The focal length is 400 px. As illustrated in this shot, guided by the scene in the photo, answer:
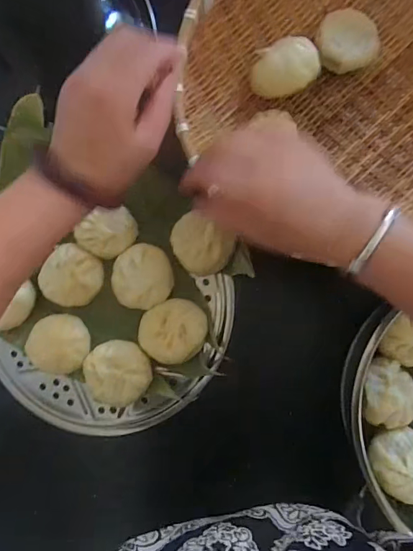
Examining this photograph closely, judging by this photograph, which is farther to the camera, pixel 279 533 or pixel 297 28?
pixel 297 28

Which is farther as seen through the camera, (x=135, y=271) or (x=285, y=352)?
(x=285, y=352)

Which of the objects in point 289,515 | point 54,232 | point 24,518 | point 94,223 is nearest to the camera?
point 54,232

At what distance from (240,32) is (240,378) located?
436 mm

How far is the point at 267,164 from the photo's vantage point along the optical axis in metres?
0.285

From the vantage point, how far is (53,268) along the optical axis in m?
0.444

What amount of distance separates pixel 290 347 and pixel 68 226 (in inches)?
13.48

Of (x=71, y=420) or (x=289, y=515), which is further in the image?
(x=71, y=420)

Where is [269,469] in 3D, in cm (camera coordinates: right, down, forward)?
(8.2, 25.1, 51.0)

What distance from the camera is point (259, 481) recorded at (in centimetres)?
51.2

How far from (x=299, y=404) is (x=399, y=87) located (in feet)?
1.323

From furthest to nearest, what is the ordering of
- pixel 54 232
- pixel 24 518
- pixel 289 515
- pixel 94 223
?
pixel 24 518
pixel 94 223
pixel 289 515
pixel 54 232

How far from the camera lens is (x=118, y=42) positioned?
270mm

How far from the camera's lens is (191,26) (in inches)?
15.35

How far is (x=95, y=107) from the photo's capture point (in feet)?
0.850

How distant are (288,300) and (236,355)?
112mm

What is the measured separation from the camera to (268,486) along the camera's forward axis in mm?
505

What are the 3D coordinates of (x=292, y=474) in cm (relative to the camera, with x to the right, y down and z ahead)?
(10.6, 24.7, 48.9)

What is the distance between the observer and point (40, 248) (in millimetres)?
274

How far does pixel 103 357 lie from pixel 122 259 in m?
0.110

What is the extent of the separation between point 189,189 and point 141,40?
0.113m

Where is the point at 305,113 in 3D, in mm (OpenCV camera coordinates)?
(119, -193, 475)

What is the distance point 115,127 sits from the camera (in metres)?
0.269
